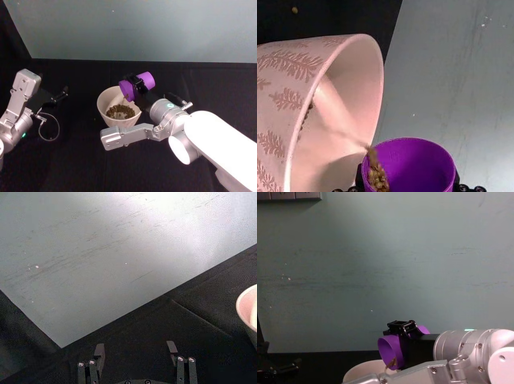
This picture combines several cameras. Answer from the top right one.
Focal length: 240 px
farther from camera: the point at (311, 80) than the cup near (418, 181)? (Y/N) N
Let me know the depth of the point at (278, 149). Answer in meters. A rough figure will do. Roughly 0.12 meters
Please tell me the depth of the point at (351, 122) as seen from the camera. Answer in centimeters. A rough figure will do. Roughly 23 centimeters
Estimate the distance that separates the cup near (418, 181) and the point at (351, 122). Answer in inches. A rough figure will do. Roughly 4 inches
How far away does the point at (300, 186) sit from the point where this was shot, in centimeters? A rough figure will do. Roughly 18 centimeters
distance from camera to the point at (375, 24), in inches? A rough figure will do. Roughly 15 inches
